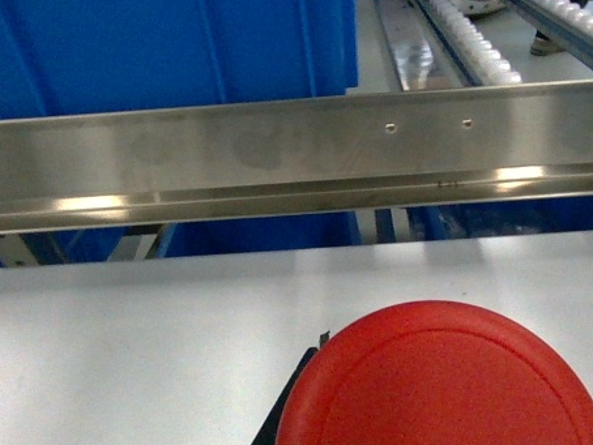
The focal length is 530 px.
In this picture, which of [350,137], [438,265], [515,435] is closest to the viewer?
[515,435]

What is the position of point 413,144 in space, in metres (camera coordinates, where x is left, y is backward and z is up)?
(-0.089, -0.399, 0.060)

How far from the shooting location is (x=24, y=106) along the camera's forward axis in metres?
0.416

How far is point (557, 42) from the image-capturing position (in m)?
0.669

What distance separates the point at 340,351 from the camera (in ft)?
0.218

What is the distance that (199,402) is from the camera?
16.60 inches

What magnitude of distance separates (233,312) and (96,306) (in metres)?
0.138

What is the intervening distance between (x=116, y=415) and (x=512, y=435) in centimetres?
42.2

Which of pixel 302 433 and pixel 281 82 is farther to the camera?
pixel 281 82

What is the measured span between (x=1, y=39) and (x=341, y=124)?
24.0 centimetres

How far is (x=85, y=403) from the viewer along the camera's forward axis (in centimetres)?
43.7

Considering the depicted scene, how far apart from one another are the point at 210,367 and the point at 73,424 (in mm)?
112

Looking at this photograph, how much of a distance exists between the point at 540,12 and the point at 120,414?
0.725 metres

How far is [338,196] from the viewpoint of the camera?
17.01 inches

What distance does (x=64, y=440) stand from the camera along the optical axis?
0.414 metres

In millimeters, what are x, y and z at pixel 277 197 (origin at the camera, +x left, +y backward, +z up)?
(15, -438, 20)

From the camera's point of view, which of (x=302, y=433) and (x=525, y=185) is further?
(x=525, y=185)

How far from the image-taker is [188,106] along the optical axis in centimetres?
41.3

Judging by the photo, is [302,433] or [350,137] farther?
[350,137]

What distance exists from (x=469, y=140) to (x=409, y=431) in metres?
0.365

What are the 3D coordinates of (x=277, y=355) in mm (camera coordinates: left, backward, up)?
(16, -442, -113)

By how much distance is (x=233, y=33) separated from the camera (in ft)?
1.254

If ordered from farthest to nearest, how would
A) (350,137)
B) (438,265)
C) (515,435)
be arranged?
1. (438,265)
2. (350,137)
3. (515,435)
